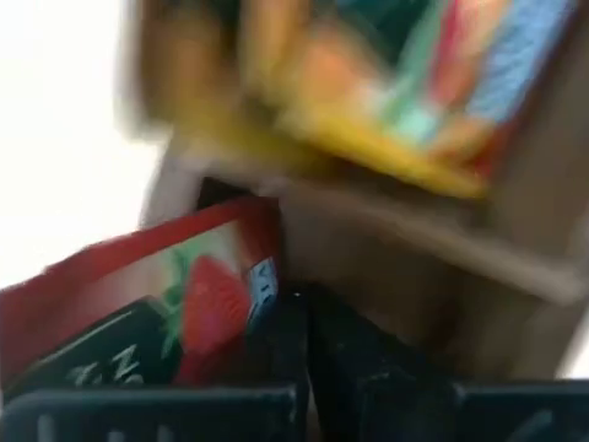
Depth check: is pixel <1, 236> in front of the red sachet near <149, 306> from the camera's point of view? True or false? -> False
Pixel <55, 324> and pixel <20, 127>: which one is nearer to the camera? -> Pixel <55, 324>
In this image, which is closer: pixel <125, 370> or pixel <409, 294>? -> Pixel <125, 370>
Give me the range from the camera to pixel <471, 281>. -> 107 mm
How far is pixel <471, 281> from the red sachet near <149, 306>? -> 82 mm
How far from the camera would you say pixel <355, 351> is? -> 68 mm
